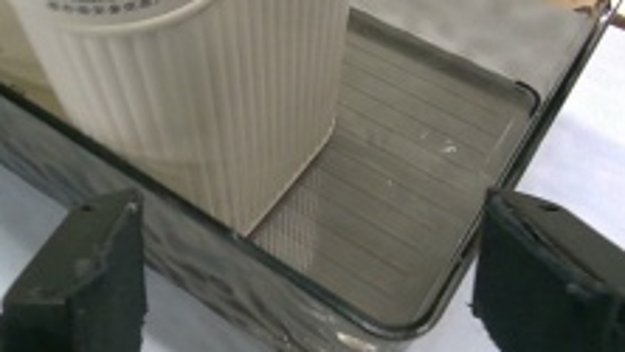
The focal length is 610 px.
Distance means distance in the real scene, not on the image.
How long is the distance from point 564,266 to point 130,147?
105mm

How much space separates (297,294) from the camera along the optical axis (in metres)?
0.136

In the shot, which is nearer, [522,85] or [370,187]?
[370,187]

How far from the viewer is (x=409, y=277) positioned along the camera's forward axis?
0.216 m

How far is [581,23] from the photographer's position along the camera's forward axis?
0.226 meters

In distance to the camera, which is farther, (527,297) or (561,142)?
(561,142)

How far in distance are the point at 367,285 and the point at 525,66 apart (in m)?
0.112

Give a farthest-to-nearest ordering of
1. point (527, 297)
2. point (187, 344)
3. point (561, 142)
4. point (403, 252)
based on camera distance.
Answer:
1. point (561, 142)
2. point (403, 252)
3. point (187, 344)
4. point (527, 297)

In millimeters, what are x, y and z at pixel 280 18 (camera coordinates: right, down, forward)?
(-8, -38, 150)

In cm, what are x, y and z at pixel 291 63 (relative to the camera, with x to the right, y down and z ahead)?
(-0.6, -3.1, 17.0)

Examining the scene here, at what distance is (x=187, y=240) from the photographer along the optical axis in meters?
0.158

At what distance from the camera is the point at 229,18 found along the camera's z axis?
0.426 feet

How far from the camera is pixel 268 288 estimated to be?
14.8cm

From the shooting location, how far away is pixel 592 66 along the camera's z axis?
27.1cm

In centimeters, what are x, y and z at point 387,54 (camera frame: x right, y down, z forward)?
(3.1, -5.2, 26.8)

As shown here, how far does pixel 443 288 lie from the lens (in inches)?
5.27

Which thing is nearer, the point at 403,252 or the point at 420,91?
the point at 403,252

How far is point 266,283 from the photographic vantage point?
146 mm

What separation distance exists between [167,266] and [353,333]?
8.4cm

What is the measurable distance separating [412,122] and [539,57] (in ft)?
0.177

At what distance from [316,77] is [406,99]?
7.4 centimetres

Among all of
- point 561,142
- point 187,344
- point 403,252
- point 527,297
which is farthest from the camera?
point 561,142

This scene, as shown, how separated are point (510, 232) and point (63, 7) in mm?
86
